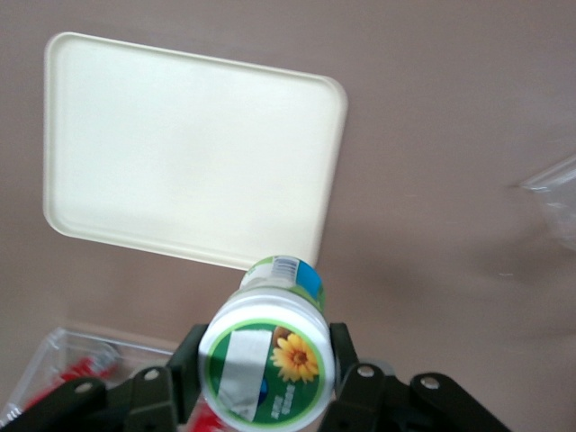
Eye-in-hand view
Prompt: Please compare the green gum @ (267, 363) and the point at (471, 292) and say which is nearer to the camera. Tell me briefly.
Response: The green gum @ (267, 363), it seems.

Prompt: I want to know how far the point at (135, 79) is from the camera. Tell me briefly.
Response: 447 millimetres from the camera.

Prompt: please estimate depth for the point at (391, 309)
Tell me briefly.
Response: Close to 496 millimetres.

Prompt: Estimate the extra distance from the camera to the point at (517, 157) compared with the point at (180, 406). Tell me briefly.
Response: It's 328 millimetres deeper.

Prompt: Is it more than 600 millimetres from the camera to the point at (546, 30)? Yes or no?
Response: no

